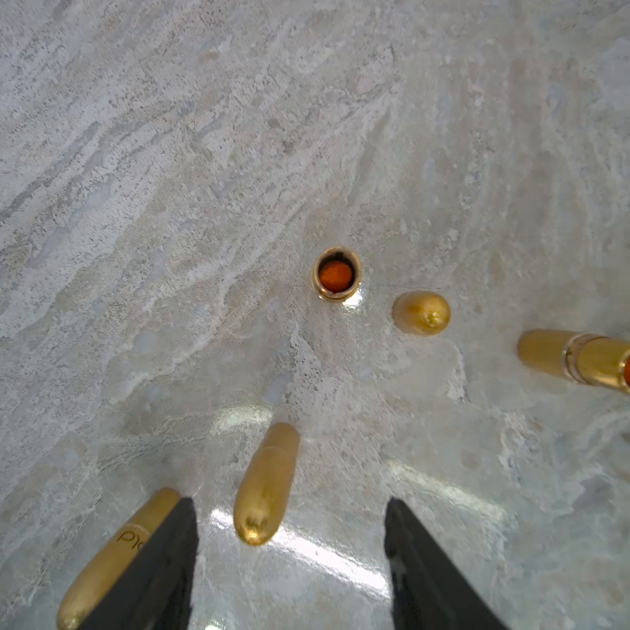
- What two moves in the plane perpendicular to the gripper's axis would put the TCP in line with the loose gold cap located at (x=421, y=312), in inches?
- Right: 1.9 inches; up: 1.0 inches
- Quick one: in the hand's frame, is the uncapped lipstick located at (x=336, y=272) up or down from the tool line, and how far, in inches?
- Up: 1.8 inches
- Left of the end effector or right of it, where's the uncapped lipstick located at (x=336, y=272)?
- Right
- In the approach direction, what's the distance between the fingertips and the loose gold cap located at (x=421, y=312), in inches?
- 2.6 inches
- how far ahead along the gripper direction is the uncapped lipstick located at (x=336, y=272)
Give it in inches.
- 2.2 inches
